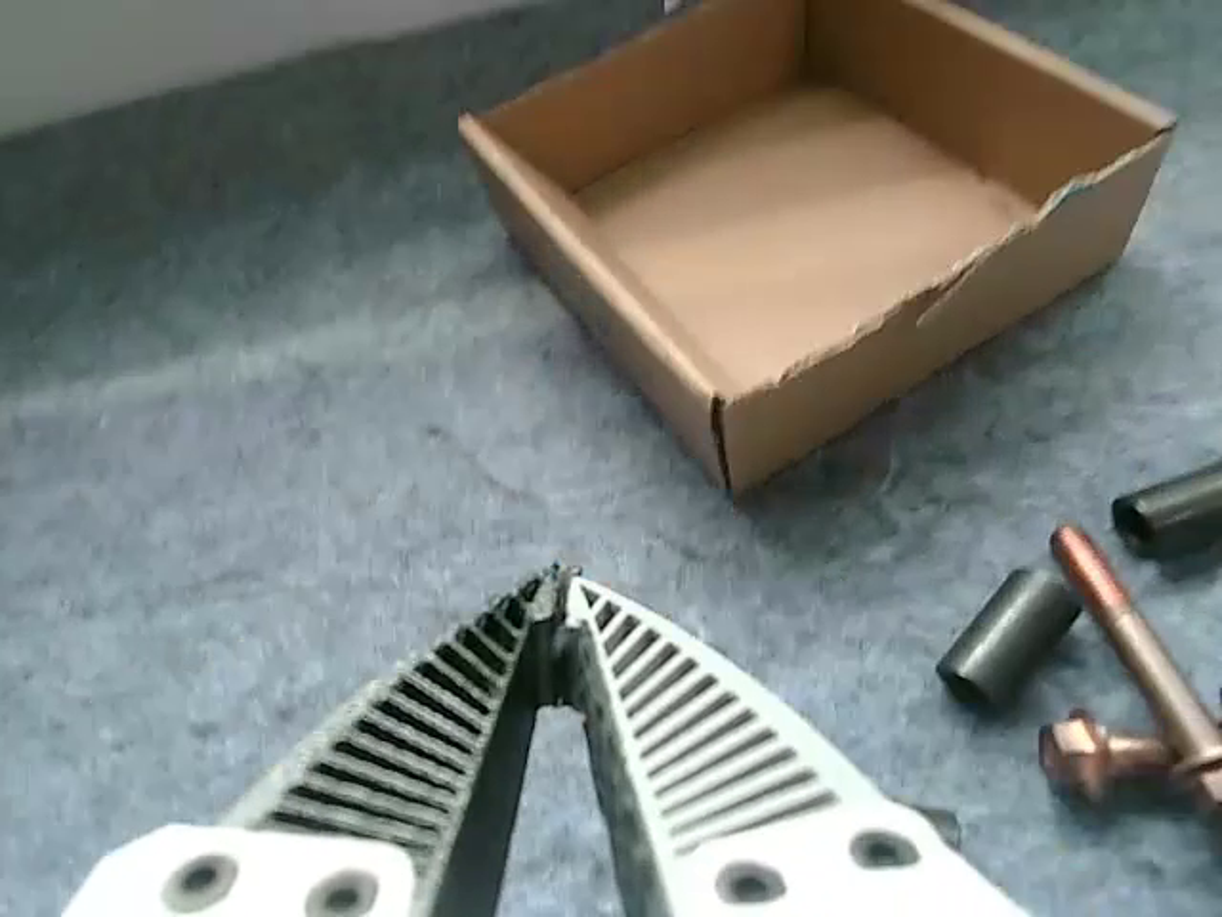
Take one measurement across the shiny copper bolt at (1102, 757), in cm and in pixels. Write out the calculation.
True size ≈ 1.5 cm
Opposite edges: (1087, 797), (1111, 734)
Size in pixels = √((1111 - 1087)² + (797 - 734)²) = 67 px
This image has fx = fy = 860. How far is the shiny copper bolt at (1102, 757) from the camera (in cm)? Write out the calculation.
Distance from the camera = focal length × true size / size in pixels = 860 × 1.5 / 67 = 19.3 cm
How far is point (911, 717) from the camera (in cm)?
21.2
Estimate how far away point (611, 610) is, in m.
0.121
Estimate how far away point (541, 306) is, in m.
0.316
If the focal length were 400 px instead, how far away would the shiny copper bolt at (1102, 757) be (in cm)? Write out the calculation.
Distance from the camera = focal length × true size / size in pixels = 400 × 1.5 / 67 = 9.0 cm
